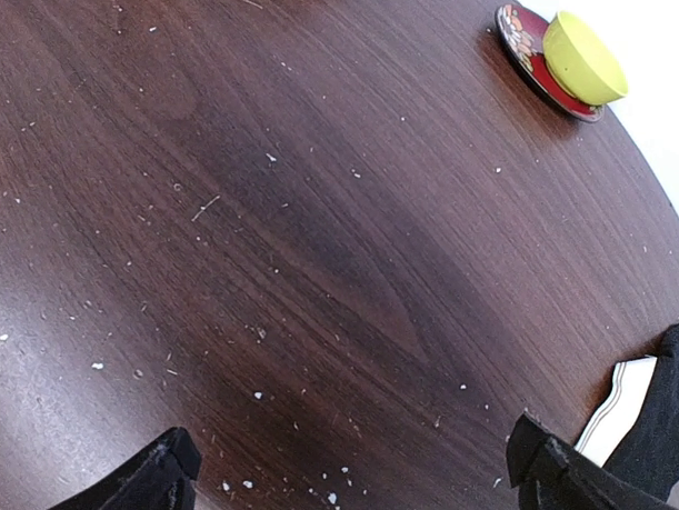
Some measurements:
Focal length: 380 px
[request] farther from camera: pixel column 551, row 27 or pixel column 193, row 282?
Options: pixel column 193, row 282 | pixel column 551, row 27
[reply] pixel column 551, row 27
[request] So how far away from us is pixel column 490, row 151 in this picture?
Options: 20.1 inches | 9.9 inches
[reply] 9.9 inches
[request] What's the depth to pixel column 473, row 358?
Options: 16.7 inches | 7.8 inches
[reply] 7.8 inches
[request] depth of pixel column 291, row 349
Options: 1.7 inches | 6.5 inches | 3.4 inches | 0.9 inches
[reply] 6.5 inches
[request] What's the depth to pixel column 207, row 506?
Options: 10.0 inches | 5.2 inches | 37.0 inches | 19.3 inches
[reply] 5.2 inches
[request] how far is pixel column 473, row 358 from pixel column 551, row 27 in real life
Options: 4.8 inches | 2.9 inches | 7.8 inches | 12.7 inches
[reply] 12.7 inches
[request] Find the distance between pixel column 490, row 151 and pixel column 193, row 282.
Options: 8.4 inches | 15.1 inches
[reply] 8.4 inches
